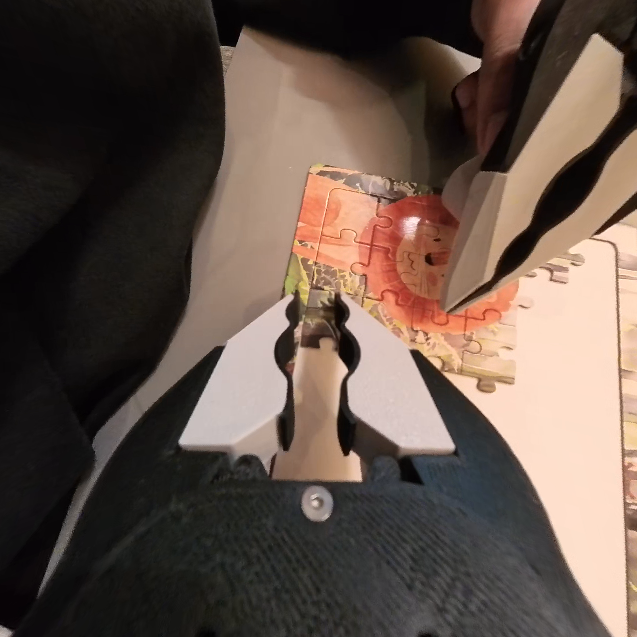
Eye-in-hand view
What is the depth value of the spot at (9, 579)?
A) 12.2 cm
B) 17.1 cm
A

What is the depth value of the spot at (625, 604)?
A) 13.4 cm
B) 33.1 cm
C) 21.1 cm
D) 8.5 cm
A

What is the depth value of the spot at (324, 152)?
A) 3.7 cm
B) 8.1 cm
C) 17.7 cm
C

